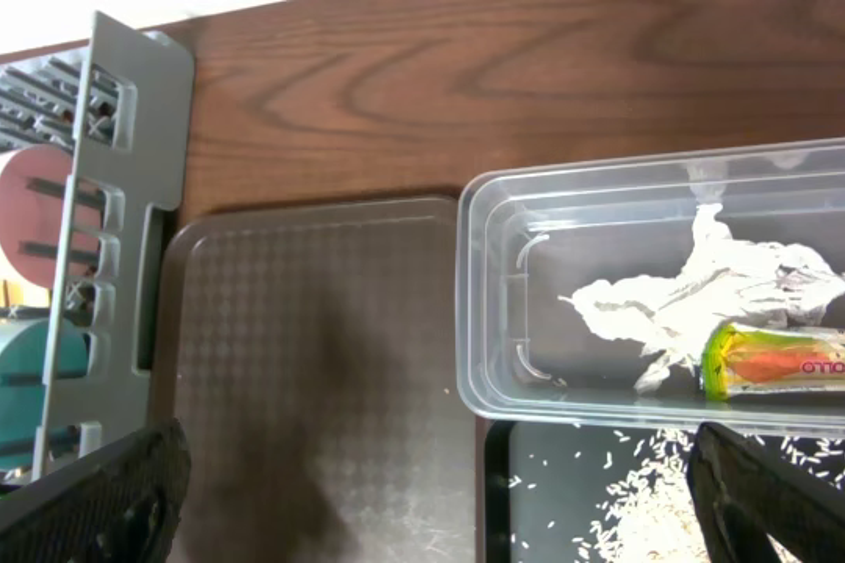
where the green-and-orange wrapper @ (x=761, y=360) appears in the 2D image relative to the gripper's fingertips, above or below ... above
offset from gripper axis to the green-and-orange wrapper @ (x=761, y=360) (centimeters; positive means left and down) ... (-18.6, 9.0)
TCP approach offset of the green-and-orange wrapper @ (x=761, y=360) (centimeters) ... 17.1
